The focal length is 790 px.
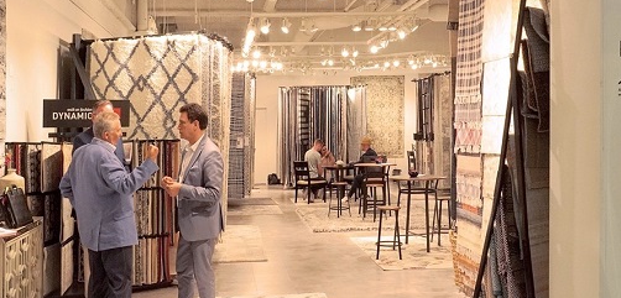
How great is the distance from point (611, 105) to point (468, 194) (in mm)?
2607

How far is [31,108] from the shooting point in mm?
7650

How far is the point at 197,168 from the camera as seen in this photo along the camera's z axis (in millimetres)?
5586

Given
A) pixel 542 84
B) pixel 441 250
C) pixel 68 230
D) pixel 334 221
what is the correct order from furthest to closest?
pixel 334 221 > pixel 441 250 > pixel 68 230 > pixel 542 84

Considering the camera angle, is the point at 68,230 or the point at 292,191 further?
the point at 292,191

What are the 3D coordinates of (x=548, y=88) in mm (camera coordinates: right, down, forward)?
(1292, -329, 4260)

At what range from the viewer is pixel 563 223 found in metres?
3.63

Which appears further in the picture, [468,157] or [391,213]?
[391,213]

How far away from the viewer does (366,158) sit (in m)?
16.3

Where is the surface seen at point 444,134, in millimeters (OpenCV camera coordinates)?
(2879, -318, 16911)

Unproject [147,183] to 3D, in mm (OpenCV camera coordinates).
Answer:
(-1545, 328, 7568)

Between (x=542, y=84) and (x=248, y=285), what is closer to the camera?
(x=542, y=84)

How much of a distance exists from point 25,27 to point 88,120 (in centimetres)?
115

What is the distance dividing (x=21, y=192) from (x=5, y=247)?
79 cm

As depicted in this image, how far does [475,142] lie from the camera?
564 centimetres

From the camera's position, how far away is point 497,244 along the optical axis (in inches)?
176

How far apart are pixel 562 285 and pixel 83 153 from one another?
2.94 m

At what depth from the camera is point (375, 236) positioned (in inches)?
442

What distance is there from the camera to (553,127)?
3740mm

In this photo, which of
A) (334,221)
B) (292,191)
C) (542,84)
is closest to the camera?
(542,84)

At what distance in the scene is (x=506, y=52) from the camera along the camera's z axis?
16.4ft

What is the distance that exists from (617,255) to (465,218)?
2.60 m

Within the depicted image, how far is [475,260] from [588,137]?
2.45 meters
